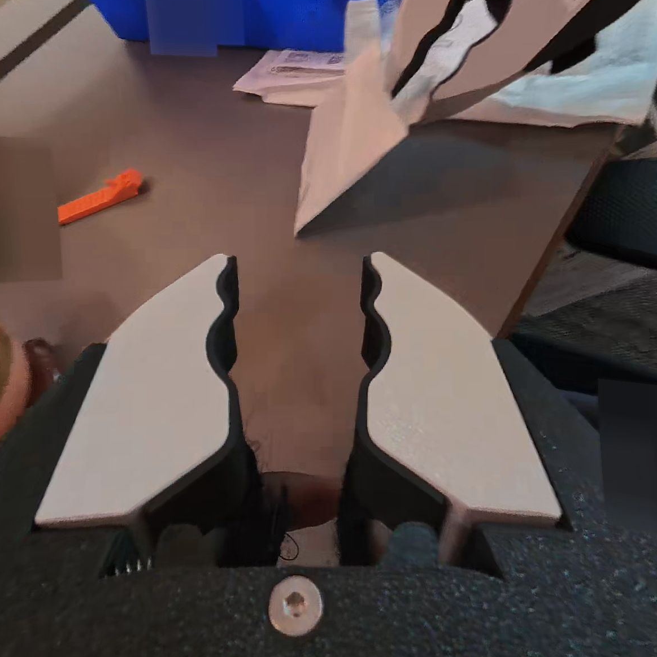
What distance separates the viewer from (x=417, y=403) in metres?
0.08

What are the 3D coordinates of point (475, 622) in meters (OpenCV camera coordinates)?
(0.015, 0.031, 0.052)

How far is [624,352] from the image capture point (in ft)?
2.86

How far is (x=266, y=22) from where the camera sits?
317mm

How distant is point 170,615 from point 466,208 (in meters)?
0.23

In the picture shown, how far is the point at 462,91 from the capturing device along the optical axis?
213mm

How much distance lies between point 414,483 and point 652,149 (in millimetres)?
685

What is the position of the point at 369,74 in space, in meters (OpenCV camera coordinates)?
(0.020, -0.128, 0.220)

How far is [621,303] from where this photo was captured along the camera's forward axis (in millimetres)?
911

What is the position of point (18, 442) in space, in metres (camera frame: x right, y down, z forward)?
(-0.050, 0.018, 0.072)

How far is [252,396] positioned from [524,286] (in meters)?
0.13

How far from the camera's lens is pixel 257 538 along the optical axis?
0.19 meters

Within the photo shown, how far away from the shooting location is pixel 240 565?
18.2cm

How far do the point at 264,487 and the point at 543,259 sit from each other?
0.16 metres

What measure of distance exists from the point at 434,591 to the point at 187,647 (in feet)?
0.09

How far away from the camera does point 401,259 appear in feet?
0.76

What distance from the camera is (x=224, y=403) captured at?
0.262 ft

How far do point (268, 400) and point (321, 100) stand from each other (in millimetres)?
209
